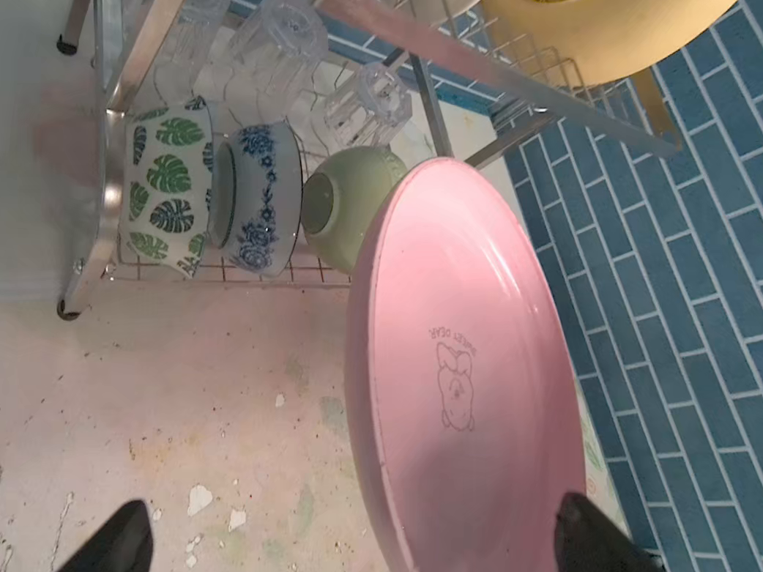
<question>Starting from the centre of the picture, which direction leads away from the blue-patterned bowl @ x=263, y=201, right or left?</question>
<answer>right</answer>
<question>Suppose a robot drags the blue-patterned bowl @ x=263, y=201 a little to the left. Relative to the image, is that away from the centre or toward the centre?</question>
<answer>away from the centre</answer>
